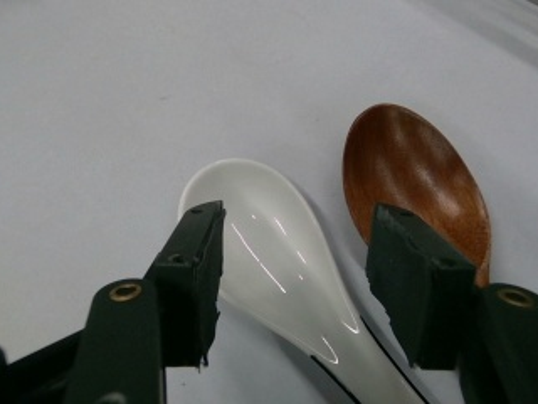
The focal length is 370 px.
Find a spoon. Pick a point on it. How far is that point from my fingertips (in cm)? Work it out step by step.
Where the fingertips would meet: at (289, 223), depth ≈ 11.2 cm
Spoon: at (406, 170), depth ≈ 12.3 cm
Ahead = object depth − fingertip depth = 12.3 − 11.2 = 1.1 cm
Right of the fingertips ≈ 4.0 cm
Down from the fingertips ≈ -1.7 cm
Distance = √(ahead² + right² + down²) = √(1.1² + 4.0² + (-1.7)²) = 4.5 cm
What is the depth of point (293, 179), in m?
0.142
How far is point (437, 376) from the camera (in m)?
0.107
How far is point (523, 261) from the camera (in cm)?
11.7
